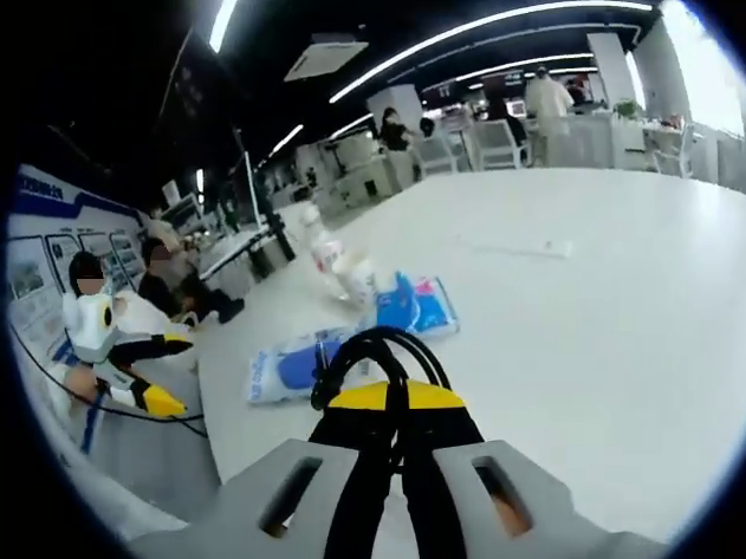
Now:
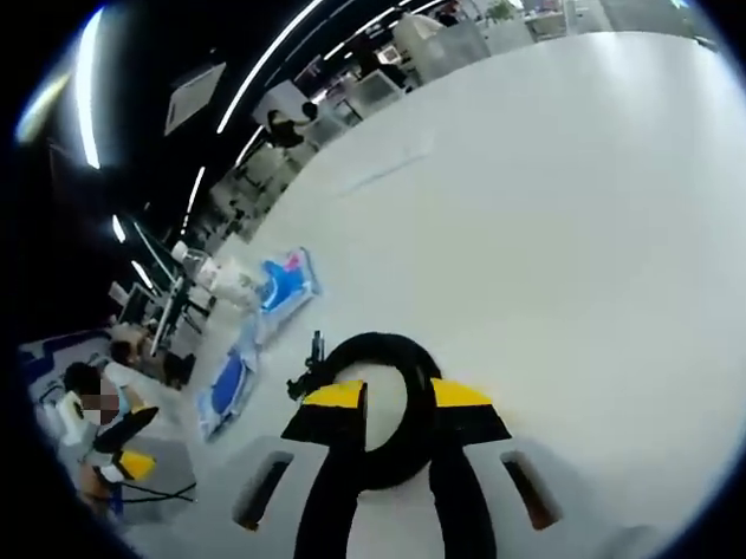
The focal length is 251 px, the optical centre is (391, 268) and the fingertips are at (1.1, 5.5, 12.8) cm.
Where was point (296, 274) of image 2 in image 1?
[431, 303]
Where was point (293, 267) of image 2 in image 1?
[425, 293]
